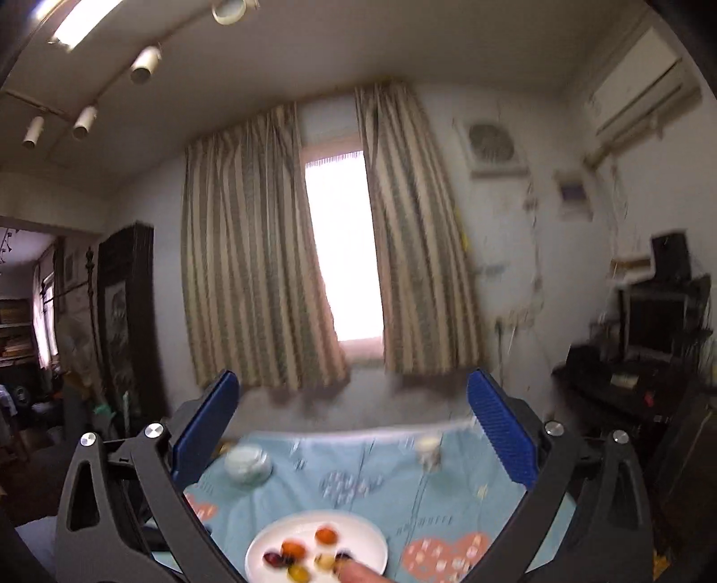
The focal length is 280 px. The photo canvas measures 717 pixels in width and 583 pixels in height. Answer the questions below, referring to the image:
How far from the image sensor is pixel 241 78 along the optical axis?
38.26 inches

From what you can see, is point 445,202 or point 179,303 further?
point 179,303

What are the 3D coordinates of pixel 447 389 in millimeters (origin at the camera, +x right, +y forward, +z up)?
(454, 1238, -468)

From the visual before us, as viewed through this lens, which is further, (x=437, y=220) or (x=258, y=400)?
(x=258, y=400)

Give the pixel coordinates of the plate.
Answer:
[368, 538]

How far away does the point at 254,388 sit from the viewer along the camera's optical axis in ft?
4.478

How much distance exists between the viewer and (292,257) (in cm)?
123.3

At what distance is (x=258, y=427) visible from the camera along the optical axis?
4.469 ft

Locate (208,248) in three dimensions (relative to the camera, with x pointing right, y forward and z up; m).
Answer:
(-0.782, 1.315, 0.238)

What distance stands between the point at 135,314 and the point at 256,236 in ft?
3.196

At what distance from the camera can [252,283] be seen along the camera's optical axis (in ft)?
4.213

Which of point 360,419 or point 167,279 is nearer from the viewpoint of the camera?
point 360,419

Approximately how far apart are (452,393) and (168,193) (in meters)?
2.077

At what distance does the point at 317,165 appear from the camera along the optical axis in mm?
1300

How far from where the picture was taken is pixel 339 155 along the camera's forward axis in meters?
1.274

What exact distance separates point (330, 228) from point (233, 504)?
1.177m

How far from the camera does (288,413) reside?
134.2 centimetres

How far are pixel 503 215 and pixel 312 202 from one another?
37.87 inches
